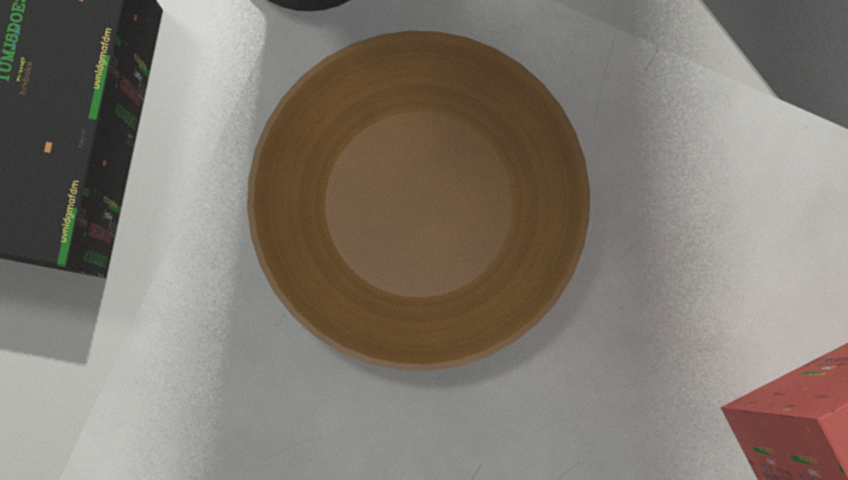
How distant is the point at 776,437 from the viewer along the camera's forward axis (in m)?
0.551

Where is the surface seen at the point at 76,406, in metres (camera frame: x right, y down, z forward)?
(-0.163, 0.078, 0.632)

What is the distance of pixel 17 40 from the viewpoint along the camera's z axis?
0.573 metres

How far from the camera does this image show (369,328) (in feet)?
2.034

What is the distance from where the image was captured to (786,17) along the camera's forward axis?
1553 millimetres

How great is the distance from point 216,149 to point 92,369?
0.119m

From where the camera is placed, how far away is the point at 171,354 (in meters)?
0.634

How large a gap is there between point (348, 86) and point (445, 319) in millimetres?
118

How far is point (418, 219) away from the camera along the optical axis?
636 millimetres

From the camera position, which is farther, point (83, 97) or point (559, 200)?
point (559, 200)

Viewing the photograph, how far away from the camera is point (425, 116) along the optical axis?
2.104 feet

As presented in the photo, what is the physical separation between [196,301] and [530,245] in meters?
0.160

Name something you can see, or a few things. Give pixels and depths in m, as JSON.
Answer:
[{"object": "plate", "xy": [418, 200], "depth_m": 0.637}]

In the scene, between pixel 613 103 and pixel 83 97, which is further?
pixel 613 103

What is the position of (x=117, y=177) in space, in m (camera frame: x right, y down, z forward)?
(-0.141, -0.029, 0.622)

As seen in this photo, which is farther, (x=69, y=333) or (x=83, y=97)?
(x=69, y=333)

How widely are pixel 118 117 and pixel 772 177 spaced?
0.307 m

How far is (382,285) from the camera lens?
0.633m
